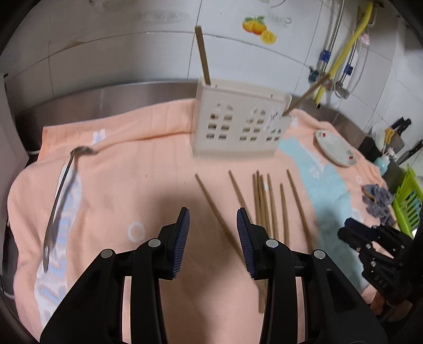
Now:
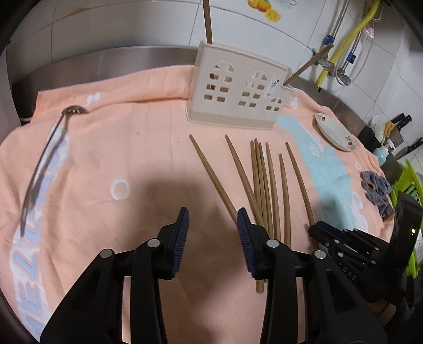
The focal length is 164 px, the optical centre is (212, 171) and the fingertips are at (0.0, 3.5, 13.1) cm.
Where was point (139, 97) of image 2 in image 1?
[144, 135]
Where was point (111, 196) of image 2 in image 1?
[128, 238]
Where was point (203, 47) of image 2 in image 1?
[202, 88]
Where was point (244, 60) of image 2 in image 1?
[243, 99]
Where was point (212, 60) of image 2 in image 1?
[211, 102]
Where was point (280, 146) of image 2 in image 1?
[281, 175]
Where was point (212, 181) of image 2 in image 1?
[218, 219]
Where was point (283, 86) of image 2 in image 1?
[281, 117]
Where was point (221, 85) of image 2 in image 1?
[222, 124]
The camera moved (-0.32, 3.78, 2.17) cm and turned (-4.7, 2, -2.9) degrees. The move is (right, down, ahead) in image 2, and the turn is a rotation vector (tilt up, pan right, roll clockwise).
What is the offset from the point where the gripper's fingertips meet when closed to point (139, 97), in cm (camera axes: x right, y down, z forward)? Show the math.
Match in image 1: (144, 135)
Lens distortion: too large to triangulate
Depth by eye ≈ 27.1 cm
Right of the camera ≈ -14.2 cm
Down from the camera ≈ -14.3 cm
From the fingertips = (right, down, depth) − fingertips = (-14.2, -14.3, 27.1) − (0.0, 3.5, 13.1) = (-14.2, -17.8, 14.0) cm
Would closing now pinch that exact spot? no
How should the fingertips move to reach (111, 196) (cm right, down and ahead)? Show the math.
Match in image 1: (128, 238)
Lens distortion: too large to triangulate
Depth by eye ≈ 16.0 cm
Right of the camera ≈ -11.7 cm
Down from the camera ≈ 2.9 cm
From the fingertips = (right, down, depth) − fingertips = (-11.7, 2.9, 16.0) − (0.0, 3.5, 13.1) = (-11.7, -0.6, 2.9) cm
Would closing now pinch that exact spot? no
